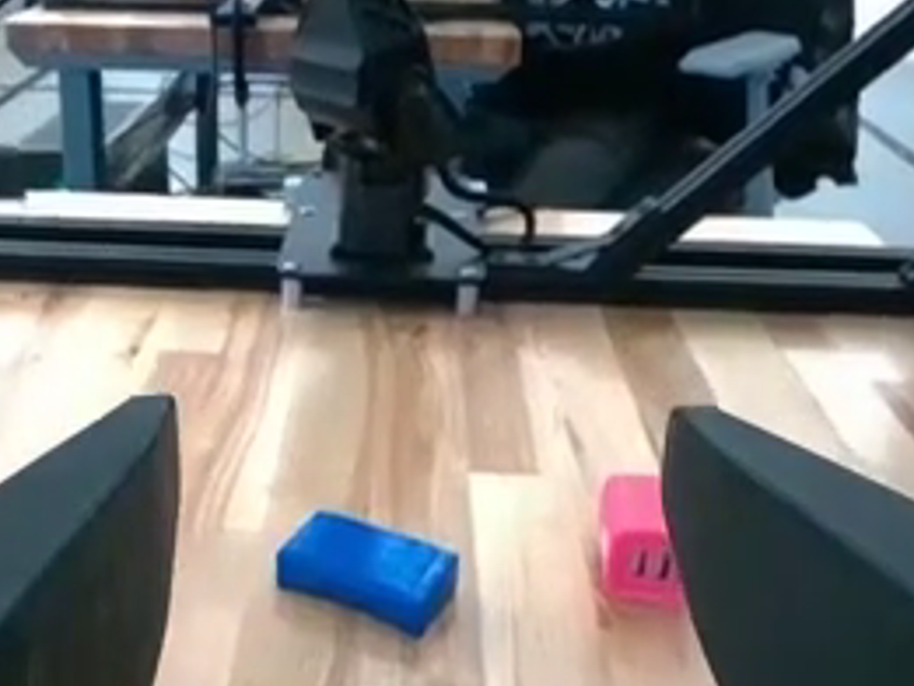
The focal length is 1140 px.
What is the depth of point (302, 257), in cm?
70.4
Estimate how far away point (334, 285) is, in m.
0.692
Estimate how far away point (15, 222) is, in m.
0.771
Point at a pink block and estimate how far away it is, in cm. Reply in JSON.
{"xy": [642, 579], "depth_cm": 42.7}
